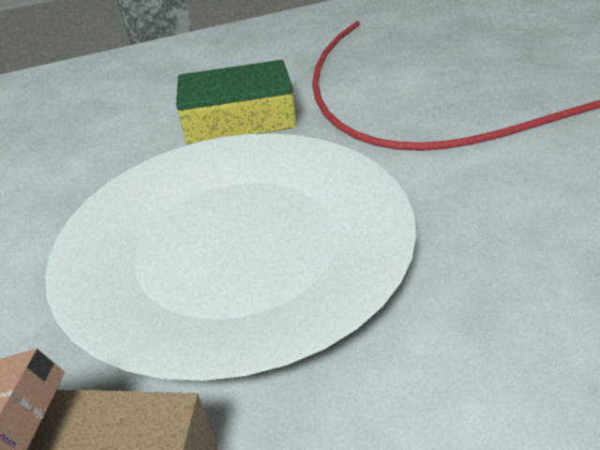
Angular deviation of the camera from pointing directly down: 51 deg
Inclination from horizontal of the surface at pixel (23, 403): 70 deg
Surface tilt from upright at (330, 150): 75 deg
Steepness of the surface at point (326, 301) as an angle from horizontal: 16 deg
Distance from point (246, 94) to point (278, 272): 177 mm
